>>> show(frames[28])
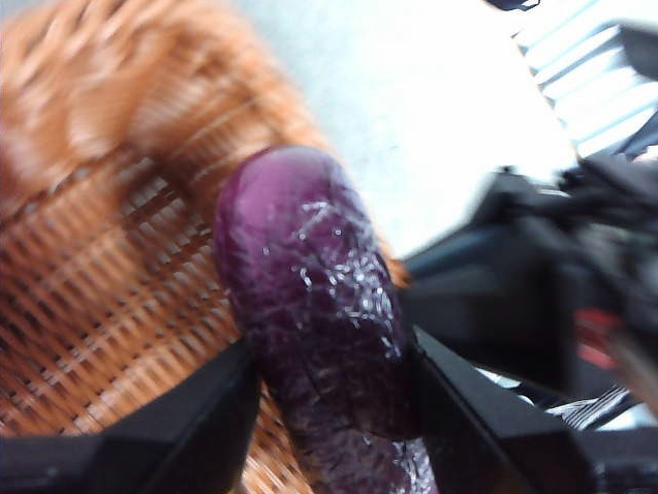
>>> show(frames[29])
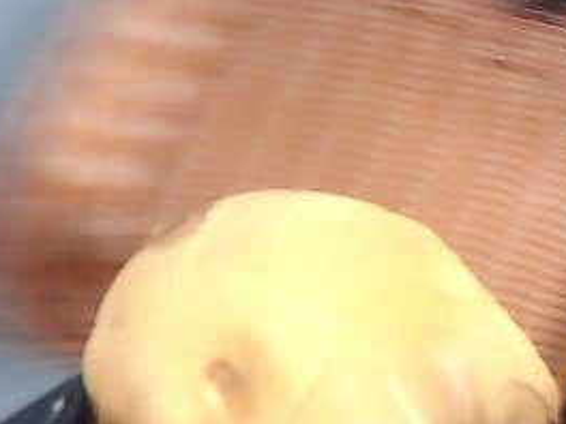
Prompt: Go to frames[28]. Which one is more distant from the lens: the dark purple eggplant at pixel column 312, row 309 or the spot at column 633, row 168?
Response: the spot at column 633, row 168

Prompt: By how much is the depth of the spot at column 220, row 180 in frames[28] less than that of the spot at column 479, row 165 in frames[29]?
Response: 6.6 inches

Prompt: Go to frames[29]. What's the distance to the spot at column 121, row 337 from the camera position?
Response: approx. 4.7 inches

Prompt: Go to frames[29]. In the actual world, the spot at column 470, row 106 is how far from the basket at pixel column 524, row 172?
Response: approx. 1.4 inches

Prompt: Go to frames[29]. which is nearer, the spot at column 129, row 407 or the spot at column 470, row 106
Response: the spot at column 129, row 407

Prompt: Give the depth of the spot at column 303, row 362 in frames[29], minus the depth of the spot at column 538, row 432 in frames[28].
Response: 1.2 inches

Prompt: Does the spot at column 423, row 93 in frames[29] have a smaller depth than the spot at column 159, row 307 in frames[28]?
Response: nope

